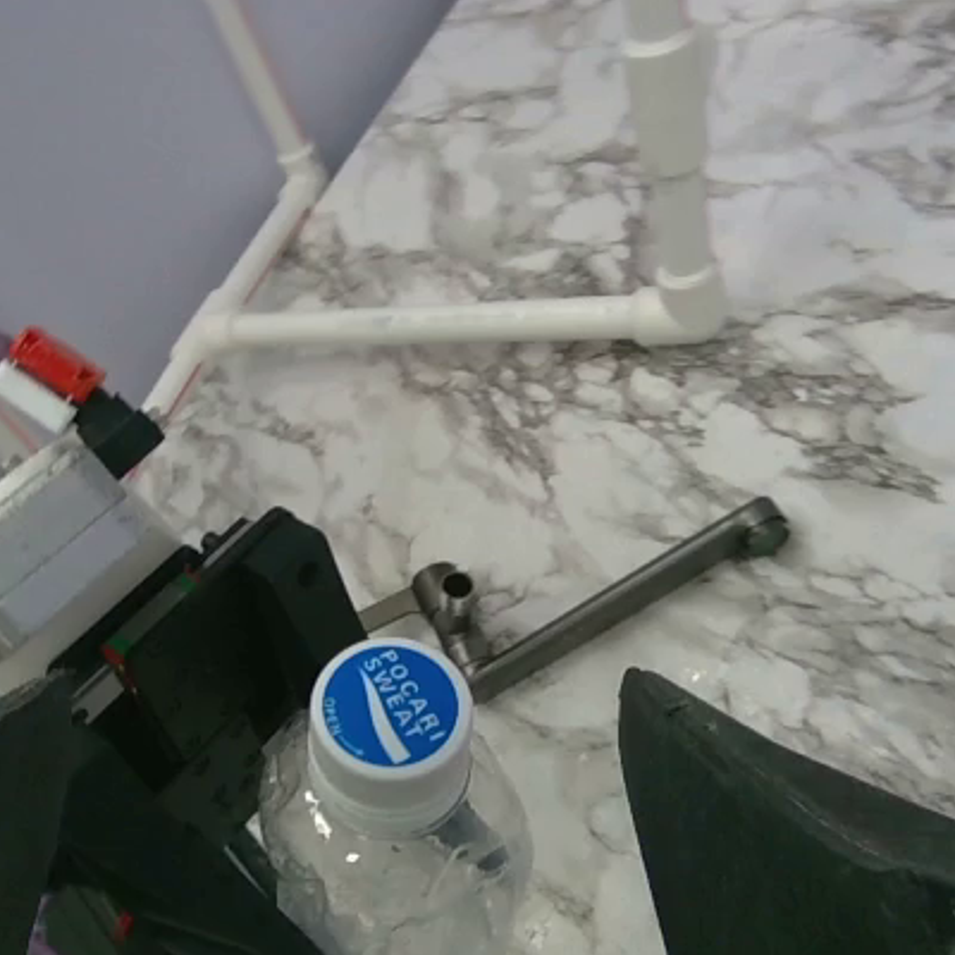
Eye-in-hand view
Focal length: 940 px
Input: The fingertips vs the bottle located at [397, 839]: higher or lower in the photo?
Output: In the photo, the fingertips appear higher than the bottle located at [397, 839].
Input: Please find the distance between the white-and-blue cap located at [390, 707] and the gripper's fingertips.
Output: 0.021 metres from the fingertips.
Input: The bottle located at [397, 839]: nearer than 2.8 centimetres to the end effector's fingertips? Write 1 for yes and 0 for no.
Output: 0
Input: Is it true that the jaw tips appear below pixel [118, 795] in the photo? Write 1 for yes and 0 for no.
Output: 0.
